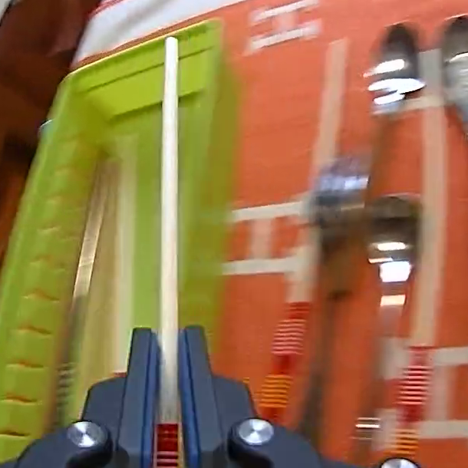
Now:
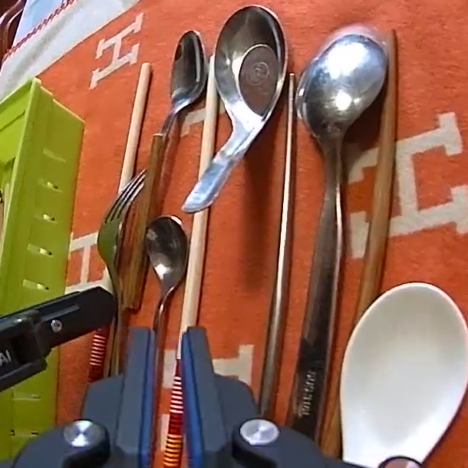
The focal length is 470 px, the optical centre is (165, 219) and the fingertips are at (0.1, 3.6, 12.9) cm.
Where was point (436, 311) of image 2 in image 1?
out of view
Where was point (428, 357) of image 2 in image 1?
out of view
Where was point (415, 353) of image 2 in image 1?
out of view
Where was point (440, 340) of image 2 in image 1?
out of view
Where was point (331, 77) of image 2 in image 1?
out of view
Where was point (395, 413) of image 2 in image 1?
out of view
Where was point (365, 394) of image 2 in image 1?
out of view
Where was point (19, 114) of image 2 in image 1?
[149, 66]
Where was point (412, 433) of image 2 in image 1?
out of view
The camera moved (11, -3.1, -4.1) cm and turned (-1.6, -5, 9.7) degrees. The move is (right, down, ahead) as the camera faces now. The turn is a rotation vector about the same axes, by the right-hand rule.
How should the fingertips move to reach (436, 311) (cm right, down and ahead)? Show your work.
Same point in image 1: out of view, so can't triangulate
Depth by eye ~ 12.0 cm
Right of the camera ~ 8.0 cm
Down from the camera ~ 2.7 cm
From the fingertips = (right, down, depth) - fingertips = (8.0, 2.7, 12.0) - (0.1, 3.6, 12.9) = (7.9, -0.9, -0.9) cm
Between the fingers? no
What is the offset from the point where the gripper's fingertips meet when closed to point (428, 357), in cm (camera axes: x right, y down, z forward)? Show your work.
Same point in image 1: out of view, so can't triangulate
Depth by eye ~ 12.0 cm
Right of the camera ~ 7.8 cm
Down from the camera ~ 4.1 cm
From the fingertips = (right, down, depth) - fingertips = (7.8, 4.1, 12.0) - (0.1, 3.6, 12.9) = (7.7, 0.5, -0.9) cm
Between the fingers? no
